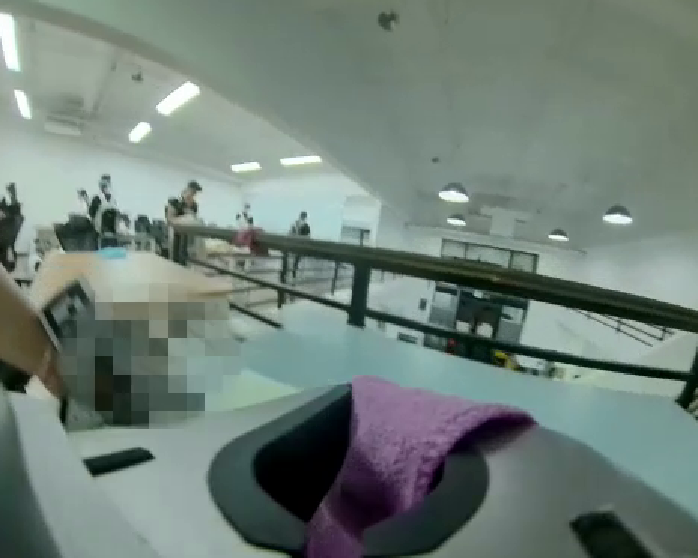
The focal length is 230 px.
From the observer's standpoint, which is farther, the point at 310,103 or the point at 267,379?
the point at 310,103

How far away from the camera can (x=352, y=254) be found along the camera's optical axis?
0.806 meters

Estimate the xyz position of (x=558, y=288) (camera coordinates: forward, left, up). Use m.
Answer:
(0.522, -0.614, -0.031)

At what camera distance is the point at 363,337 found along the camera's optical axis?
2.201 ft

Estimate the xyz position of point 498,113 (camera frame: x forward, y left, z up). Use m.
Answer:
(2.517, -2.226, 2.448)

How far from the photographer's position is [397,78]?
7.968 feet

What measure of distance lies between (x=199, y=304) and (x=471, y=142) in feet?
14.809

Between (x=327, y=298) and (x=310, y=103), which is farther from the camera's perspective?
(x=310, y=103)

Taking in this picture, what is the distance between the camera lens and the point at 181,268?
1.179 metres

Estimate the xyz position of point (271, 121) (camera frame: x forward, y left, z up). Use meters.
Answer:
(2.053, 0.836, 1.685)

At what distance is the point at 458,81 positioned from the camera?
7.350 ft

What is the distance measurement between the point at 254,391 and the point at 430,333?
603 millimetres

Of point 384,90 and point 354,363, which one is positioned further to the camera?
point 384,90

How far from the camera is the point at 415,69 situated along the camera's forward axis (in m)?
2.223

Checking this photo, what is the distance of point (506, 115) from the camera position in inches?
98.12

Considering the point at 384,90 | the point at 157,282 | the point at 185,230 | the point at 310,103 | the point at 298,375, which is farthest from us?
the point at 384,90

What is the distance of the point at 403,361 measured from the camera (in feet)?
1.782

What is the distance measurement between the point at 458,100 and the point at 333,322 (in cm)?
365.4

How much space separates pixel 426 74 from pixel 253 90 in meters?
2.225

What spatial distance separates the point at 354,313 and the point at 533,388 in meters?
0.608

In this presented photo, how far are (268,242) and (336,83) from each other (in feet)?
8.239

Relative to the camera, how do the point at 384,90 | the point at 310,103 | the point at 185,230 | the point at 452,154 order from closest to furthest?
1. the point at 185,230
2. the point at 310,103
3. the point at 384,90
4. the point at 452,154

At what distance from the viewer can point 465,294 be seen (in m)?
6.615
